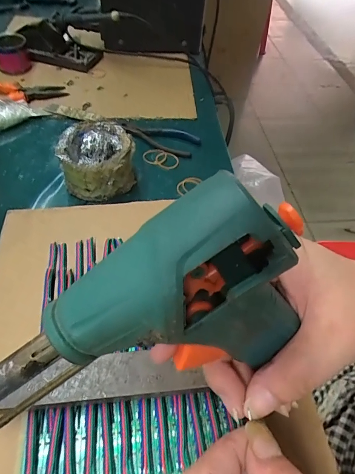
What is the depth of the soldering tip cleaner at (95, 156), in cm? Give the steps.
Opposite edges: (54, 148), (135, 148)
Actual size ≈ 9.7 cm
Apparent size = 135 − 54 = 81 px
Focal length ≈ 340 px
Depth = focal length × actual size ÷ apparent size = 340 × 9.7 ÷ 81 = 40.7 cm
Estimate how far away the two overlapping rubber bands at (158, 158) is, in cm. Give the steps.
Opposite edges: (143, 153), (178, 164)
Actual size ≈ 5.1 cm
Apparent size = √((178 − 143)² + (164 − 153)²) = 37 px
Depth = focal length × actual size ÷ apparent size = 340 × 5.1 ÷ 37 = 46.9 cm
